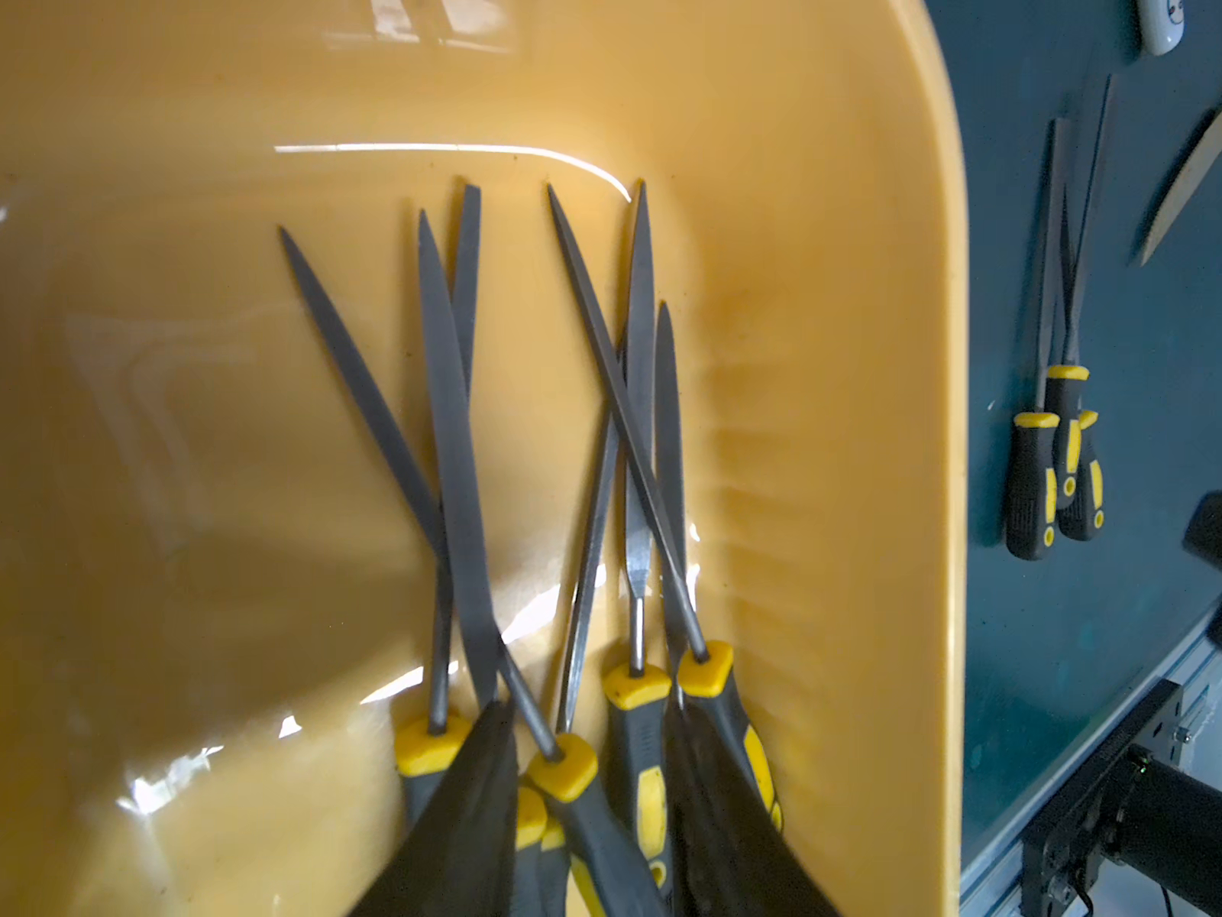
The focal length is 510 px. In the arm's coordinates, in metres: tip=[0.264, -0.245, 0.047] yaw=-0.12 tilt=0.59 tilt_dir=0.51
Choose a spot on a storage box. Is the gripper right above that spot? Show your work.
Storage box: at (864, 396)
Where the gripper would land: (534, 652)
Gap right in the picture ≈ 0.049 m
Gap up in the picture ≈ 0.058 m
Picture right, in the arm's axes = (cos(yaw), sin(yaw)) = (cos(-0.12), sin(-0.12)) = (0.993, -0.120)
Picture up, in the arm's axes = (-sin(yaw), cos(yaw)) = (0.120, 0.993)
Move = gap right × picture right + gap up × picture up = 0.049 × (0.993, -0.120) + 0.058 × (0.120, 0.993) = (0.056, 0.052) m
Target = tip + move = (0.264, -0.245) + (0.056, 0.052) = (0.320, -0.193) m
Distance to move = √(0.056² + 0.052²) = 0.076 m
Lined up (within 0.02 m)? 0.076 ≥ 0.02, so no
